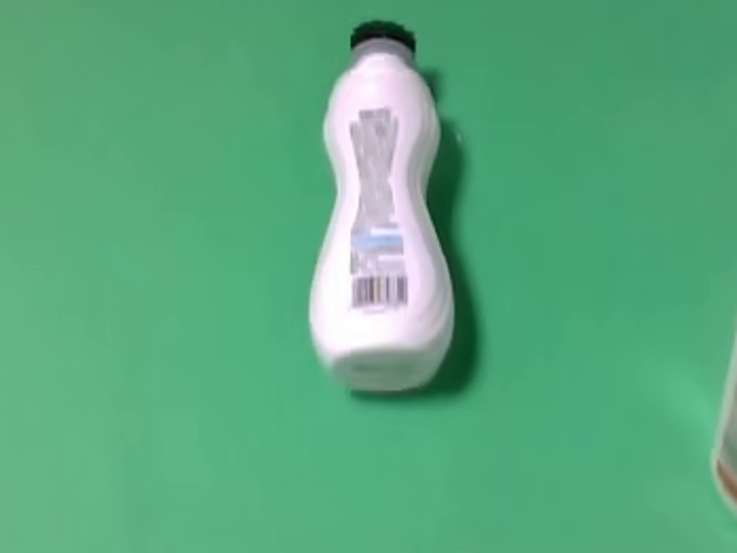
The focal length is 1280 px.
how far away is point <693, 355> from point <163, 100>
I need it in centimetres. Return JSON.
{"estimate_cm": 23.8}
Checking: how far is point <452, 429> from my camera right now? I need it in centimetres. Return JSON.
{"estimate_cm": 41.5}
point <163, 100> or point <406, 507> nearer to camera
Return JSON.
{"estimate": "point <406, 507>"}
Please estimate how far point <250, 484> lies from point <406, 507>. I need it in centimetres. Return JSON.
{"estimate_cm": 5.3}
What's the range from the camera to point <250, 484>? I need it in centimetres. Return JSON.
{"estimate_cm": 41.7}
